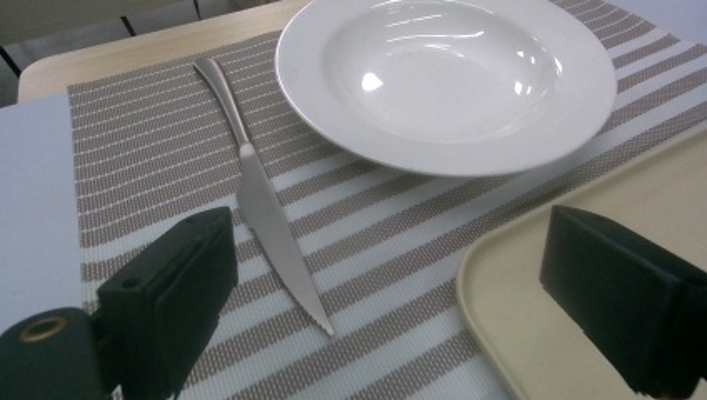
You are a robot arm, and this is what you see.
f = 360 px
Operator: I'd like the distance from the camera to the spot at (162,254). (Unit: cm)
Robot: The camera is 7.0 cm from the spot at (162,254).
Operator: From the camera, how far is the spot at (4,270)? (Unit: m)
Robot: Somewhere near 0.184 m.
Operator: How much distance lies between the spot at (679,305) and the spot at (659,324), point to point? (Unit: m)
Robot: Straight line: 0.005 m.
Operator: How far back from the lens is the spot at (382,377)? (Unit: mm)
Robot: About 154 mm from the camera.
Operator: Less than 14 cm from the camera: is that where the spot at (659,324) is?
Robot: Yes
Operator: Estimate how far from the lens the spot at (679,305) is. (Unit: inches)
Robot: That's 2.4 in.
